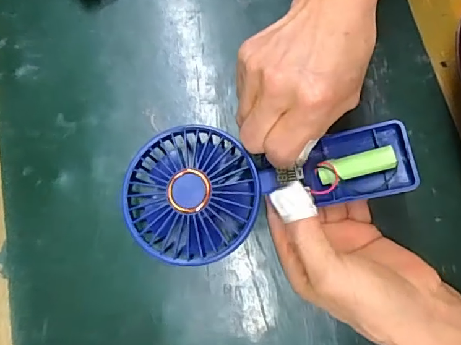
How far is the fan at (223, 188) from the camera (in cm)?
27.8
